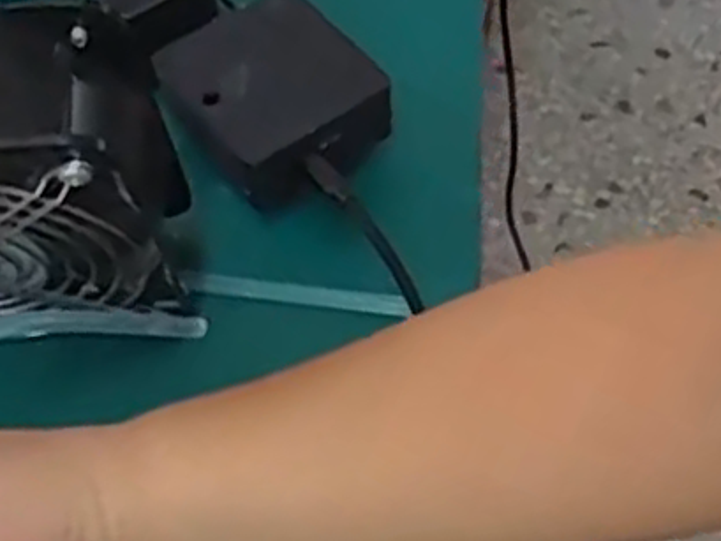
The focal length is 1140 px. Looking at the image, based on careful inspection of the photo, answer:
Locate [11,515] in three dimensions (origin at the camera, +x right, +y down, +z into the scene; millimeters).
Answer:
(-98, 69, 326)

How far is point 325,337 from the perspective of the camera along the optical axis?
0.464 metres

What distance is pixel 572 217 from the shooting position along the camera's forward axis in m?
1.361

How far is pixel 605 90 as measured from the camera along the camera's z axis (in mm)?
1454

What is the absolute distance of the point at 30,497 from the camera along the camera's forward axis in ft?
1.076

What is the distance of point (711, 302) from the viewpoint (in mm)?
326

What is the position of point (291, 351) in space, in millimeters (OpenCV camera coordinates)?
(-28, 33, 469)

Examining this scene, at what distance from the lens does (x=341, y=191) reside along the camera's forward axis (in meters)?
0.445

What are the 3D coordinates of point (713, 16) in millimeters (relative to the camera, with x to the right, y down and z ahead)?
(474, -341, 1510)

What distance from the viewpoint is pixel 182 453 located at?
13.60 inches

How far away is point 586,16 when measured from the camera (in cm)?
151.1

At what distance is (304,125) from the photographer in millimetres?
455
